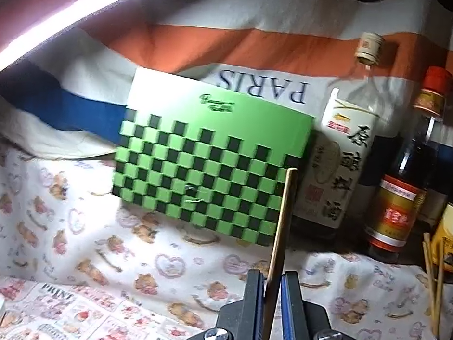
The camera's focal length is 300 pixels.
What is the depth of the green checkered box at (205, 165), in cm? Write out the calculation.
Real span ≈ 13.2 cm
Edges: (188, 223), (228, 90)
Span in the image = sqrt((228 - 188)^2 + (223 - 90)^2) = 139 px
Distance = focal length * real span / span in the image = 300 * 13.2 / 139 = 28.5 cm
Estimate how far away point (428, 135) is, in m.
0.34
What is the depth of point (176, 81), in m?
0.24
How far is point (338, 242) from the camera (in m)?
0.35
